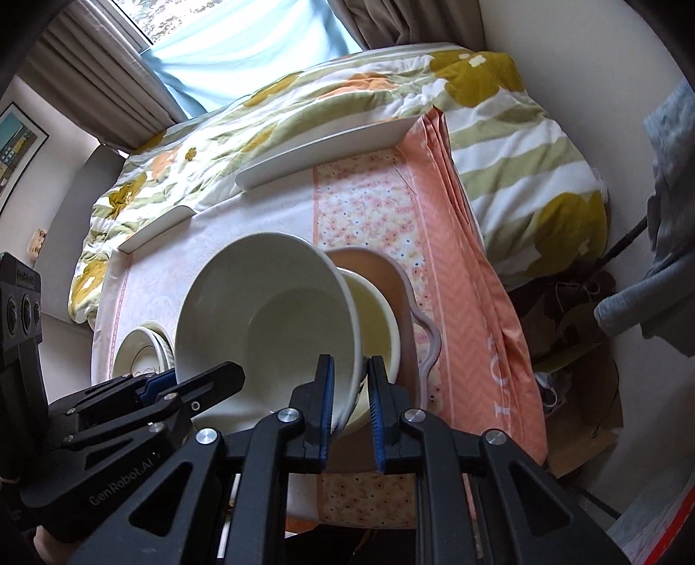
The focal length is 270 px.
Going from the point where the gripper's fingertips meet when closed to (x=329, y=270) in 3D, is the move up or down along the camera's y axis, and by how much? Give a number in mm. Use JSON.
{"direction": "up", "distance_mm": 47}

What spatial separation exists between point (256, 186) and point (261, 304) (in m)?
0.24

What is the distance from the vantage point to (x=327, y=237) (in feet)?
0.89

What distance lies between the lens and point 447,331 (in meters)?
0.20

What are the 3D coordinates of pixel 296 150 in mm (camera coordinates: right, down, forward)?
(-62, -178, 288)

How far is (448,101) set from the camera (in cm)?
48.7

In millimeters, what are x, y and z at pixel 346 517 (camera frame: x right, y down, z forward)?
(-1, 185, 168)

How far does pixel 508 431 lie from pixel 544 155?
52.5cm

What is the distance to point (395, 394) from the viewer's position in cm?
9.0

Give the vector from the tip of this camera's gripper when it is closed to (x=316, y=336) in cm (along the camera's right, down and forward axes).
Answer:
(-1.9, -1.3, 2.5)

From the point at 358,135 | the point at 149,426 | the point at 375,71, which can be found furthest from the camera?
the point at 375,71

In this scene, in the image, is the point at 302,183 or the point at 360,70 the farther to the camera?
the point at 360,70

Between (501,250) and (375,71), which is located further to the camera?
(375,71)

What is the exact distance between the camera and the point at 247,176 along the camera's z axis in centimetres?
31.6

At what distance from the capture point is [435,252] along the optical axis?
227 millimetres

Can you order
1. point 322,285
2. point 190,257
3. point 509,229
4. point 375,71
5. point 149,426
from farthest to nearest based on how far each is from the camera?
point 375,71 → point 509,229 → point 190,257 → point 322,285 → point 149,426

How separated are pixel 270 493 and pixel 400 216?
24.8 centimetres

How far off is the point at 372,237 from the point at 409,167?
99mm

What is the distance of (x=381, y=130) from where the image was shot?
0.26 meters

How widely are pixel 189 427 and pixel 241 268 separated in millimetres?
90

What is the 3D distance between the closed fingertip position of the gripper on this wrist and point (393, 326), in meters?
0.03

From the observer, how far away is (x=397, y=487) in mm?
168

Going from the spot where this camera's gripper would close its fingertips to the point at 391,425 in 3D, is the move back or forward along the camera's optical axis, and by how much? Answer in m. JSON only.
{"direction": "back", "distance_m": 0.055}

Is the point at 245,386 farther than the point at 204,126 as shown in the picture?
No

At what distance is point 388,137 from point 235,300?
0.821 ft

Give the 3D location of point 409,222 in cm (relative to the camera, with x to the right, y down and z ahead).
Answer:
(5.9, -7.1, 24.6)

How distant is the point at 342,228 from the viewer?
268 millimetres
